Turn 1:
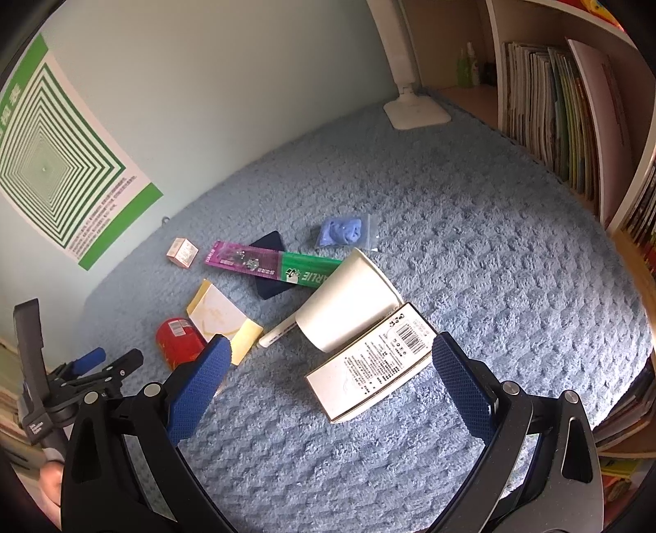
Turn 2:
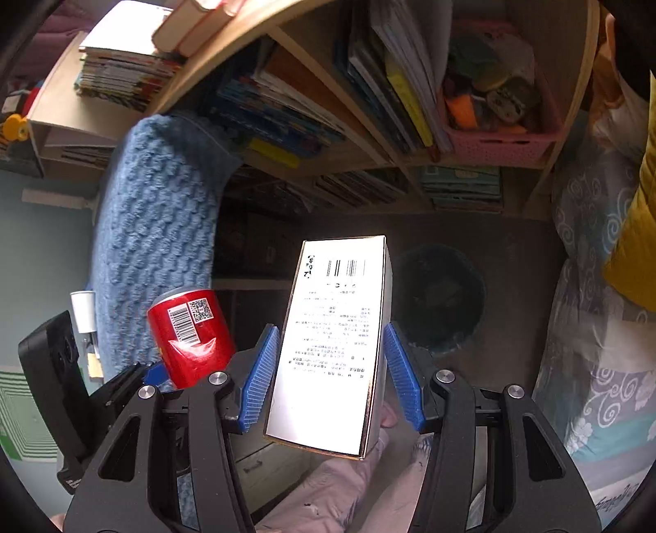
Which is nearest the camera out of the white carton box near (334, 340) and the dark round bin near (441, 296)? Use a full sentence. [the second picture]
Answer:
Checking the white carton box near (334, 340) against the dark round bin near (441, 296), the one with less depth is the white carton box.
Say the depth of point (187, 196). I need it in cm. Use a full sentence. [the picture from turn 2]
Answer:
The camera's distance to point (187, 196) comes out to 31.9 cm.
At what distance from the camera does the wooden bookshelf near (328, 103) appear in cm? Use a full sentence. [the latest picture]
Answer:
The photo places the wooden bookshelf near (328, 103) at a depth of 28.0 cm.
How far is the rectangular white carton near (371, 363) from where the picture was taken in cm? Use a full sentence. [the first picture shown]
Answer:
From where the picture was taken, the rectangular white carton near (371, 363) is about 18.4 cm away.
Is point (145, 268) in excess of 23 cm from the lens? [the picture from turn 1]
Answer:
yes
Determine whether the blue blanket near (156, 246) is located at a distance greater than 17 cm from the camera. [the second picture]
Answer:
yes
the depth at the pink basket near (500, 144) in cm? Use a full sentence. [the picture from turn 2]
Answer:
The camera's distance to the pink basket near (500, 144) comes out to 25.7 cm.
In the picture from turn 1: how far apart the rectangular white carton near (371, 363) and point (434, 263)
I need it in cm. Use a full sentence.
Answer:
Measured point to point, the rectangular white carton near (371, 363) and point (434, 263) are 10.3 cm apart.
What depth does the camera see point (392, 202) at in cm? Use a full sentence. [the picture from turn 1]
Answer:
The camera sees point (392, 202) at a depth of 28.2 cm.
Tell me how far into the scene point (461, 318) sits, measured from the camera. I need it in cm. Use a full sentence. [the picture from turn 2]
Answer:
Looking through the camera, point (461, 318) is about 55.7 cm away.
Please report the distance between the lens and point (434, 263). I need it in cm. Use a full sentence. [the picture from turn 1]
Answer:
Measured from the camera, point (434, 263) is 21.2 cm away.
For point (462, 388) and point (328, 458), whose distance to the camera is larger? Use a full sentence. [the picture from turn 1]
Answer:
Of point (462, 388) and point (328, 458), the more distant from the viewpoint is point (328, 458).
